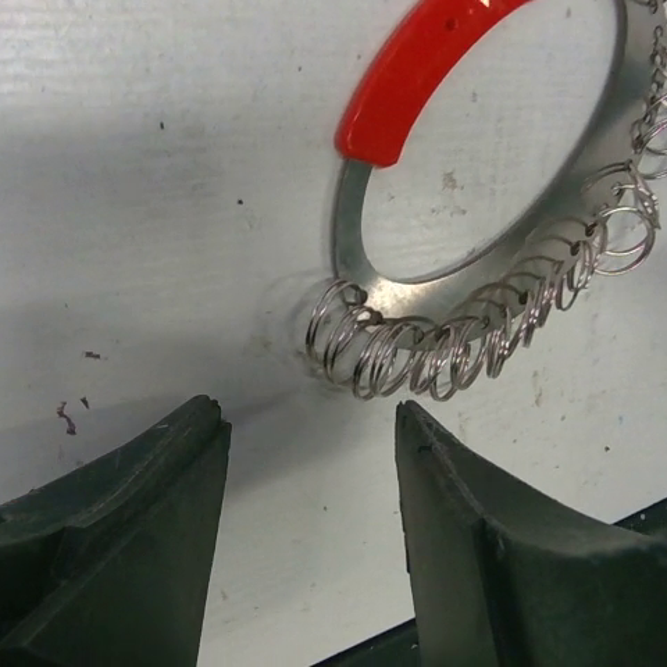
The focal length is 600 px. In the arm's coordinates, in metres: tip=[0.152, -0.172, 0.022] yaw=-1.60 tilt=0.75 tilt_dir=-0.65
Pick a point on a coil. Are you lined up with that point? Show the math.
Coil: pixel (377, 355)
Spot straight below the gripper: (281, 388)
Error right in the image ≈ 0.028 m
Error up in the image ≈ 0.007 m
Image right, in the arm's axes = (cos(yaw), sin(yaw)) = (cos(-1.60), sin(-1.60)) = (-0.029, -1.000)
Image up, in the arm's axes = (-sin(yaw), cos(yaw)) = (1.000, -0.029)
Move = error right · image right + error up · image up = 0.028 · (-0.029, -1.000) + 0.007 · (1.000, -0.029) = (0.006, -0.028) m
New position = tip + move = (0.152, -0.172) + (0.006, -0.028) = (0.158, -0.200) m
Length of the move = √(0.006² + (-0.028)²) = 0.029 m
Lined up (within 0.02 m)? 0.029 ≥ 0.02, so no
